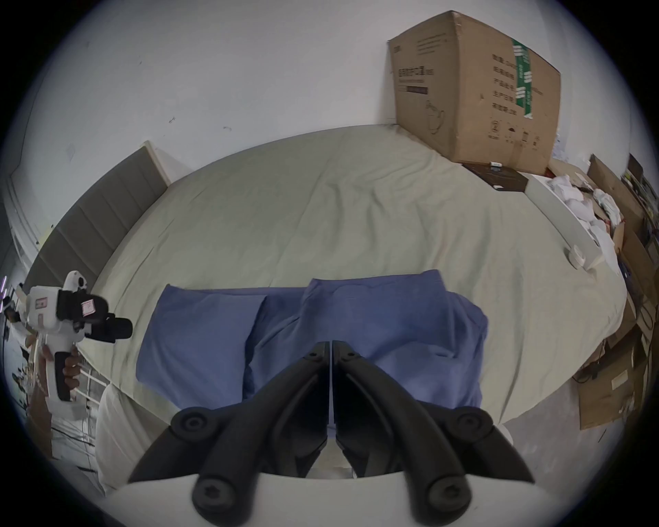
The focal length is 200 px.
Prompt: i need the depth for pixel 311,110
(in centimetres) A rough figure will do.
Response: approximately 81 centimetres

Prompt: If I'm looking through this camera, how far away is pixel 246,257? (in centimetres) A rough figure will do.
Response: approximately 31 centimetres

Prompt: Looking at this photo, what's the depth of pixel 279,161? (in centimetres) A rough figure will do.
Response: approximately 61 centimetres

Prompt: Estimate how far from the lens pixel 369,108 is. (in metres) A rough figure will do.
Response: approximately 0.80 metres

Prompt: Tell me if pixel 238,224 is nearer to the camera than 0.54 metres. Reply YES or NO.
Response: YES

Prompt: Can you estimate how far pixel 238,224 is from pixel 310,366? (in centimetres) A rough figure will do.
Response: approximately 38 centimetres

